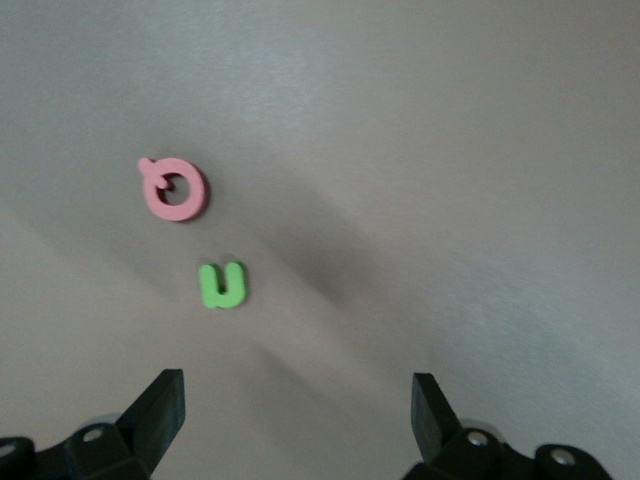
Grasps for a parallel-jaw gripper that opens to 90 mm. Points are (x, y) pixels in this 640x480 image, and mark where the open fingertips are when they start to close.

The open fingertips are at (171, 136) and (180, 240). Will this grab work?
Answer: Yes

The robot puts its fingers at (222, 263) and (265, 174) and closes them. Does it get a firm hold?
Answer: No

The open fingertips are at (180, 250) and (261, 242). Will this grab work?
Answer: No

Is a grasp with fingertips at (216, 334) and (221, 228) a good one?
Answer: Yes

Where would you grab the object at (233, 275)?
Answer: [[185, 286], [266, 279]]

